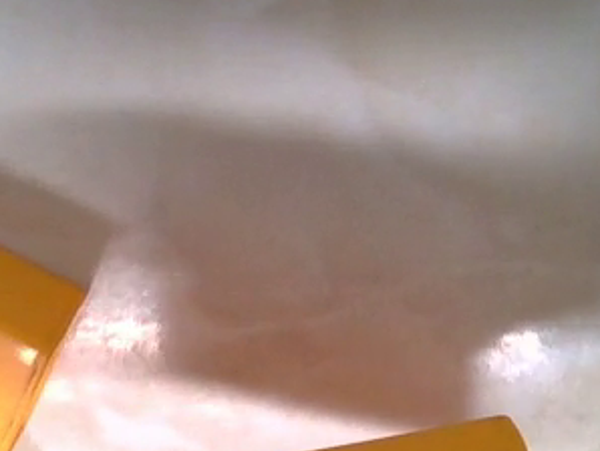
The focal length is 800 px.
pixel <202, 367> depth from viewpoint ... 12 cm
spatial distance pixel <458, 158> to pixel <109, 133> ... 4 cm
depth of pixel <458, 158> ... 10 cm
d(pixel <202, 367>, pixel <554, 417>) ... 5 cm
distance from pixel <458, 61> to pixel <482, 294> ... 3 cm
